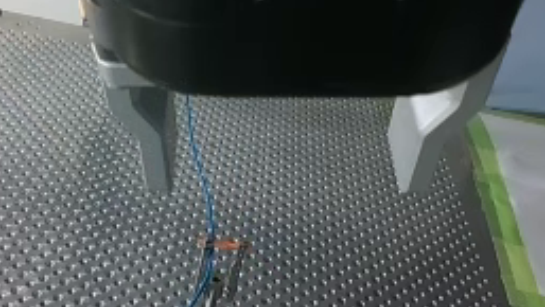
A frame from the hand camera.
how far away is the point at <92, 305> from the camera in this shot
About 0.605 m.
Tell me the distance from the camera to the point at <370, 210>.
About 0.813 m.
Which object has the greater depth, the point at <54, 301> or the point at <37, 172>?
The point at <37, 172>.
The point at <427, 217> is how far from the camera?
About 0.826 m.
Which of these is closer to the viewer: the point at <522, 305> or the point at <531, 117>?
The point at <522, 305>.
The point at <54, 301> and the point at <92, 305>: distance?
About 0.035 m.
Estimate the real-world distance between the point at <370, 210> and the point at <531, 117>.
About 0.469 m.
